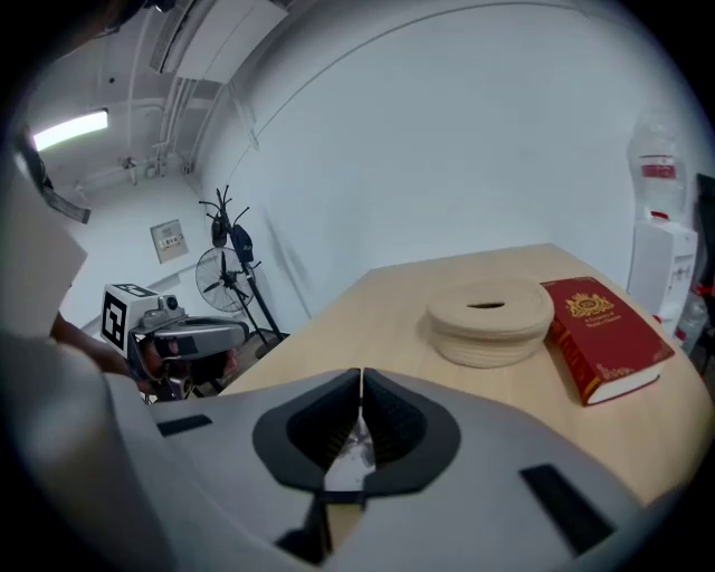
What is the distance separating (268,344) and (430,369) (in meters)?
2.175

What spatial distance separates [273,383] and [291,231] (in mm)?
1229

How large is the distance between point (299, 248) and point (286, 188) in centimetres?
49.1

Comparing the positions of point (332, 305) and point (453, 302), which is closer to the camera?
point (453, 302)

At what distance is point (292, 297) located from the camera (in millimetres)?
1664

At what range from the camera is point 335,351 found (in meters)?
0.409

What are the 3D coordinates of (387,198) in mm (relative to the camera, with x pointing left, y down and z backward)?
(-140, -481, -852)

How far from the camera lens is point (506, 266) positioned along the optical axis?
507 millimetres

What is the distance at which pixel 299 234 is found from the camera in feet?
4.129

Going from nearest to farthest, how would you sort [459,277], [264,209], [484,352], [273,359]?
[484,352] < [273,359] < [459,277] < [264,209]

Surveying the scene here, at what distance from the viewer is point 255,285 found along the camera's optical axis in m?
1.251

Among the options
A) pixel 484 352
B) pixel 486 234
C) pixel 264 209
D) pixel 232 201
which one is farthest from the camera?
pixel 232 201

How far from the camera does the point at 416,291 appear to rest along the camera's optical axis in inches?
22.97

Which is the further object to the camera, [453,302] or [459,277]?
[459,277]

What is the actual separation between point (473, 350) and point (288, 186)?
56.48 inches

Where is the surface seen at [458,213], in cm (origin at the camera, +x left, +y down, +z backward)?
(-47.5, -35.5, -72.0)

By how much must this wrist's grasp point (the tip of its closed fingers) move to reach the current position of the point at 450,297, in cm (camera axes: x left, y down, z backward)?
(-17.8, -3.1, -19.3)

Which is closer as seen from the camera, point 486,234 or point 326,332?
point 326,332

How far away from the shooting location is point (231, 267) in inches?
64.54

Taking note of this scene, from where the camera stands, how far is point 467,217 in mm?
705

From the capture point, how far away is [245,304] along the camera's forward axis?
5.863 feet

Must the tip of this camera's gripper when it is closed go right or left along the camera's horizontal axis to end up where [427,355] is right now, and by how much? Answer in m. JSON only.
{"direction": "right", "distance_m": 0.135}

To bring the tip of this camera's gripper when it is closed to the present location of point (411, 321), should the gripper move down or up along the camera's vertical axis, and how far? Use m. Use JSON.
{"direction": "down", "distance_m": 0.038}

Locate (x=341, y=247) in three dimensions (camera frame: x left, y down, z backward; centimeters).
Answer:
(13.7, -26.7, -113.1)

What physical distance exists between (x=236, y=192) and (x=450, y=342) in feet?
7.350

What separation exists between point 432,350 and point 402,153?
0.896 m

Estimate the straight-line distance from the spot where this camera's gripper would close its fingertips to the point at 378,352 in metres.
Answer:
0.272
